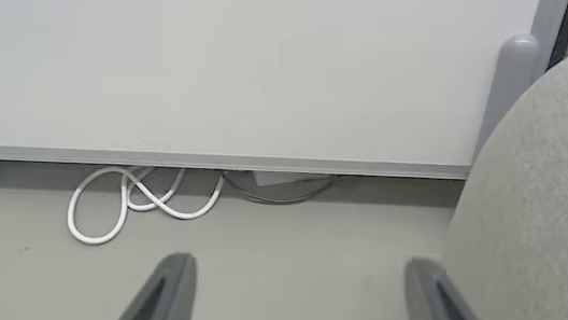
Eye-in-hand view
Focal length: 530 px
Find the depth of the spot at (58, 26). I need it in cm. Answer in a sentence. The distance from the camera to the spot at (58, 26) comes out to 60.5 centimetres.
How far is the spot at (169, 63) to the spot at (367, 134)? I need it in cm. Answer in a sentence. The distance from the spot at (169, 63) to the spot at (367, 134) is 24.1 centimetres.
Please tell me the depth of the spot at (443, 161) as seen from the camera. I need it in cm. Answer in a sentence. Measured from the camera, the spot at (443, 161) is 65.4 centimetres away.
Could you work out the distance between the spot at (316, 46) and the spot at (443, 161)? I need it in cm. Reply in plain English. Straight-line distance, the spot at (316, 46) to the spot at (443, 161): 21.2 centimetres.
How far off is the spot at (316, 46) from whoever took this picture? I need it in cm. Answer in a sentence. The spot at (316, 46) has a depth from the camera of 59.0 centimetres.
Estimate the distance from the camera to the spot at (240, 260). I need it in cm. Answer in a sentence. Measured from the camera, the spot at (240, 260) is 63.2 centimetres away.
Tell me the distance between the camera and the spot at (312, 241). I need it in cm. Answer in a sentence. From the lens, the spot at (312, 241) is about 65.9 centimetres away.
